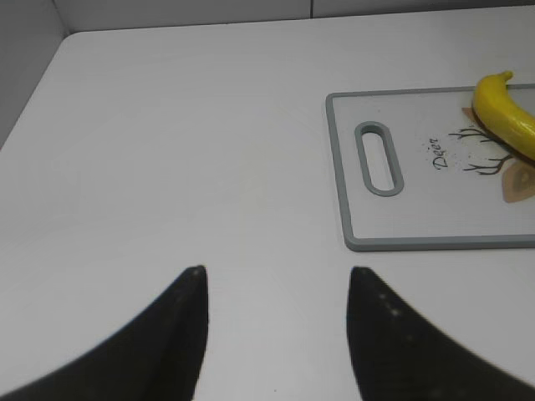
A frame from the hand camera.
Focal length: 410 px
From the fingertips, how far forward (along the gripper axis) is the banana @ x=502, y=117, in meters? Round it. 0.34 m
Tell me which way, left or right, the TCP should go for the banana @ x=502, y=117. right
